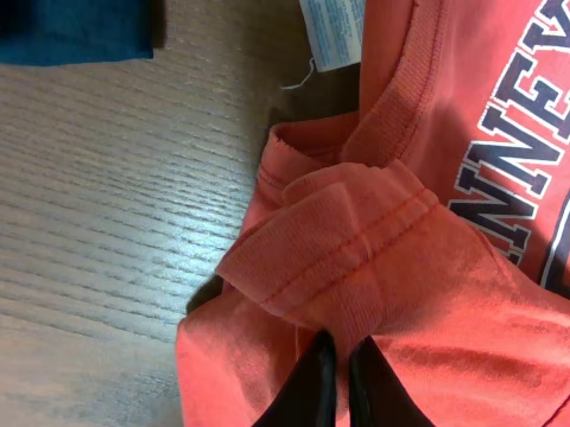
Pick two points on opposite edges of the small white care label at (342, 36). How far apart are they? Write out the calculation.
Physical size ≈ 2.0 cm
Opposite edges: (309, 36), (361, 36)
Apparent size = 361 − 309 = 52 px
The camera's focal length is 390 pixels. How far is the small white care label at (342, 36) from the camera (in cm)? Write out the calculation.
Depth = focal length × physical size ÷ apparent size = 390 × 2.0 ÷ 52 = 15.0 cm
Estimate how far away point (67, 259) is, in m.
0.155
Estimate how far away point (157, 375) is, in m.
0.177
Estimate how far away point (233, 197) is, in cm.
15.8
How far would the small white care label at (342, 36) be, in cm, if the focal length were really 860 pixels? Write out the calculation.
Depth = focal length × physical size ÷ apparent size = 860 × 2.0 ÷ 52 = 33.1 cm
